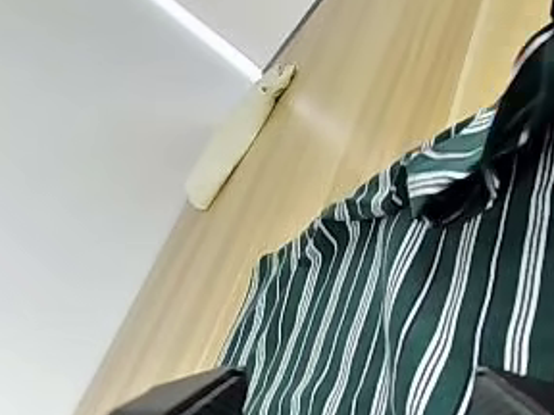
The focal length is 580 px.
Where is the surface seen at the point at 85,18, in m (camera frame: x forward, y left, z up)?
(0.978, 0.280, 0.273)

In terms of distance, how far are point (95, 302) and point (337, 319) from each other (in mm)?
567

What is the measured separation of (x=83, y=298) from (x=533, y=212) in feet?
2.273

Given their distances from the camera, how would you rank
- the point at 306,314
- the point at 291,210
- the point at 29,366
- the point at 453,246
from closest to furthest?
1. the point at 453,246
2. the point at 306,314
3. the point at 291,210
4. the point at 29,366

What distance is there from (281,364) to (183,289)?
0.335 meters

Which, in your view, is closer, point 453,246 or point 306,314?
point 453,246

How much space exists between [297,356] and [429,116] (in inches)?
6.86

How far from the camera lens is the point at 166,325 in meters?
0.644

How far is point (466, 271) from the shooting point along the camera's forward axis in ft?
0.763

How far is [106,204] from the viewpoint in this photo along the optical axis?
871mm

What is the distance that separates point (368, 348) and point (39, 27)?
0.825 m

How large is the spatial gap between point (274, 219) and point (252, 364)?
18.1 cm

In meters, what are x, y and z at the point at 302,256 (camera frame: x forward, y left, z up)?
(0.401, -0.018, -0.034)

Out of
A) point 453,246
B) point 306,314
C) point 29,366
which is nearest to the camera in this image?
point 453,246

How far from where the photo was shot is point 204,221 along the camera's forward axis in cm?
77.7

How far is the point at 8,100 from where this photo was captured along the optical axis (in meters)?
0.866

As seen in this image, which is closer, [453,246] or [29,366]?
[453,246]

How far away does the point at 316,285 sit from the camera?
0.362 m

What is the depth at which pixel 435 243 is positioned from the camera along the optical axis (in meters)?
0.268

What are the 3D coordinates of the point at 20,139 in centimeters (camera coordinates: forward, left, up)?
(85.1, 33.7, 8.4)

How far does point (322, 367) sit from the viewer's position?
0.301 metres

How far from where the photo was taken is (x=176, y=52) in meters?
1.040
